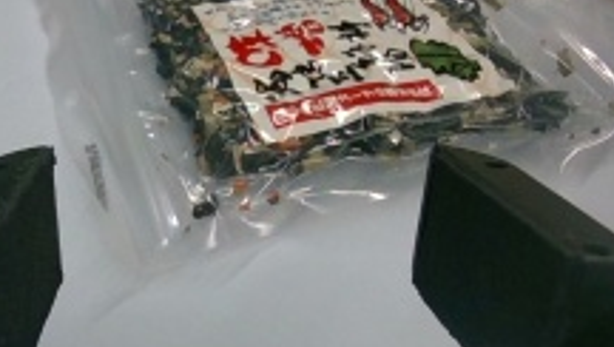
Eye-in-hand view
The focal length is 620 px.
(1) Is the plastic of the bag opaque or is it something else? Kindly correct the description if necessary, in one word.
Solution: Transparent
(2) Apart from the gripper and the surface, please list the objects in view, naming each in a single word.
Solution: Packet
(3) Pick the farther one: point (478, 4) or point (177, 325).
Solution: Point (478, 4) is further.
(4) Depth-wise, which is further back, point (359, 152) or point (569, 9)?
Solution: Point (569, 9) is farther.
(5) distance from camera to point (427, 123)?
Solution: Approximately 10.3 in.
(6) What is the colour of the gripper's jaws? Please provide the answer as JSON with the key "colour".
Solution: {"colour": "black"}
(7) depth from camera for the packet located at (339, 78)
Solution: Around 11.0 in.
